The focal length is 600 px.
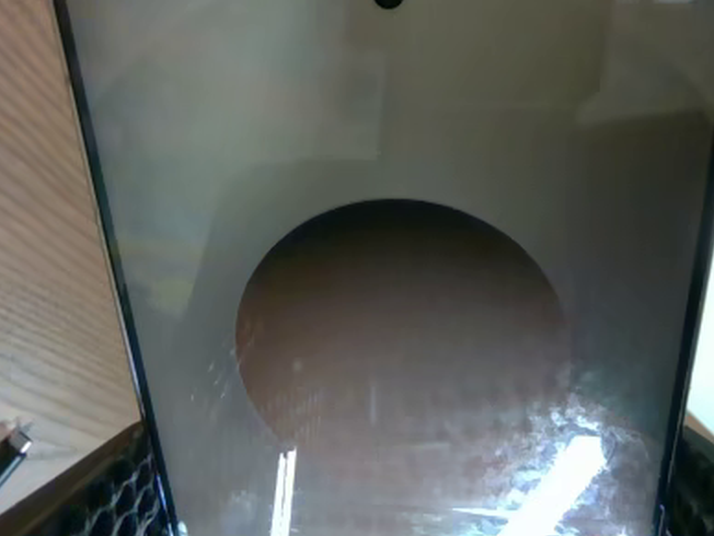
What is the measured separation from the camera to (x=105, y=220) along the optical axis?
0.084 m

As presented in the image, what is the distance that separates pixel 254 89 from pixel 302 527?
0.069 meters

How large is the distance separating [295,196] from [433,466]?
46mm

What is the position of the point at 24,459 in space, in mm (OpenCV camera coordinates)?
(-167, 97, 326)

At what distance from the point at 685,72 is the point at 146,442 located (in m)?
0.092

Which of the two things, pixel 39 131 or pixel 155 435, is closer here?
pixel 155 435

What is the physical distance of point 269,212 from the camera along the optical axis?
80 mm

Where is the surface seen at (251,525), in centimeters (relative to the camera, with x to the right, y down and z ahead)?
(-1.7, 4.2, 10.1)

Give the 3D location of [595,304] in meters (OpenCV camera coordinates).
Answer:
(0.032, 0.005, 0.077)

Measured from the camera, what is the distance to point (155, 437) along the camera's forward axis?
9.7cm

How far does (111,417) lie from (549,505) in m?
0.310

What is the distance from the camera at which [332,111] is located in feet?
0.240

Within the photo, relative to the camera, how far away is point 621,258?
7.4 cm

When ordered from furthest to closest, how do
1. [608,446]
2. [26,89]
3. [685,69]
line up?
[26,89] → [608,446] → [685,69]

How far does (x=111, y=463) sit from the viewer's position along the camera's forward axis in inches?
3.48

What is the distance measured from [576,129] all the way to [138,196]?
0.185ft

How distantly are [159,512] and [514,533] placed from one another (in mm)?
58

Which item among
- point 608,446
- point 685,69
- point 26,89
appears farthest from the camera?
point 26,89

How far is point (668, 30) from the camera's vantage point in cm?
6.2

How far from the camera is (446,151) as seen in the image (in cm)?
7.3

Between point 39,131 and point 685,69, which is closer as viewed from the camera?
point 685,69

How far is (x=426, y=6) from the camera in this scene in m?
0.066
